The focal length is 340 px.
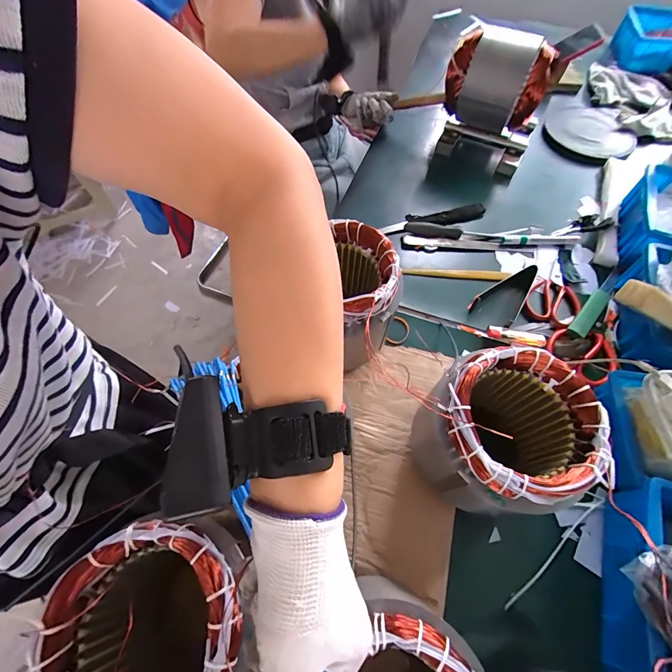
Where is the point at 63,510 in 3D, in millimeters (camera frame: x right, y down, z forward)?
(-271, 173, 342)

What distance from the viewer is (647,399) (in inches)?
15.82

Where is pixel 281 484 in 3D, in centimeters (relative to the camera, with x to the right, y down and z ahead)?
(-2.7, 7.4, 17.2)

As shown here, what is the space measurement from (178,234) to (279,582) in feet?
3.646

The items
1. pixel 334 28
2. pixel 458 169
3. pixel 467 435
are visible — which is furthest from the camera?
pixel 458 169

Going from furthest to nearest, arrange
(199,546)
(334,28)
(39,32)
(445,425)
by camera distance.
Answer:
(334,28)
(445,425)
(199,546)
(39,32)

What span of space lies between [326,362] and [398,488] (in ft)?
1.022

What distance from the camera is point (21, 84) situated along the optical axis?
0.127 meters

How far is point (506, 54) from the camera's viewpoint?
0.655 m

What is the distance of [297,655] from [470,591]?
315 mm

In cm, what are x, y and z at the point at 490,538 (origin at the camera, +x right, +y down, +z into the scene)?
(18.3, 24.0, 41.0)

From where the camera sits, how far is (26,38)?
0.398 feet

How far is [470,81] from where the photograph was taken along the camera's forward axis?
71.3cm

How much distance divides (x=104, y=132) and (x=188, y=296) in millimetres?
1446

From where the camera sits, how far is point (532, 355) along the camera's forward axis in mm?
338

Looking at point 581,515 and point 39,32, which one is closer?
point 39,32

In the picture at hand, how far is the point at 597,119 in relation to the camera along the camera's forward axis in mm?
905

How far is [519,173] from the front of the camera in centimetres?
75.6

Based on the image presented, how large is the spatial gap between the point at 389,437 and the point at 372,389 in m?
0.070

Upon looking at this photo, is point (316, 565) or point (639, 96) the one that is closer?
point (316, 565)

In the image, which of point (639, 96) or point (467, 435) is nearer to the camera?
point (467, 435)

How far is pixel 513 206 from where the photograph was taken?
0.721 metres
